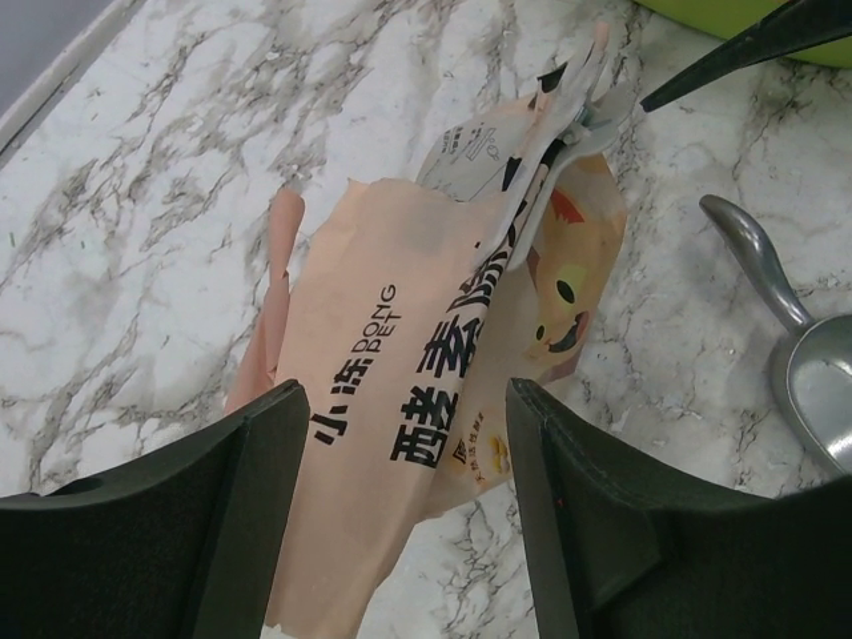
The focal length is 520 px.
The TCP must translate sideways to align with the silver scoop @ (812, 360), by 24 cm to the right.
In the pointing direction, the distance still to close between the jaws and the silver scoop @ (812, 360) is 10 cm.
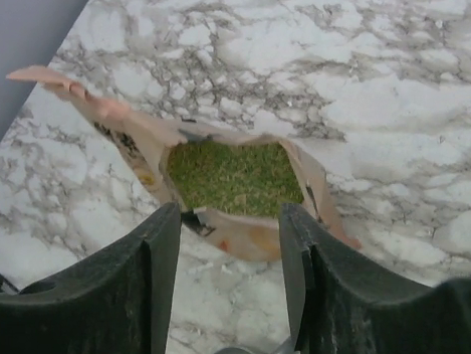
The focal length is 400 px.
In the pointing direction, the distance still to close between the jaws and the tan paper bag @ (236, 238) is 7 cm.
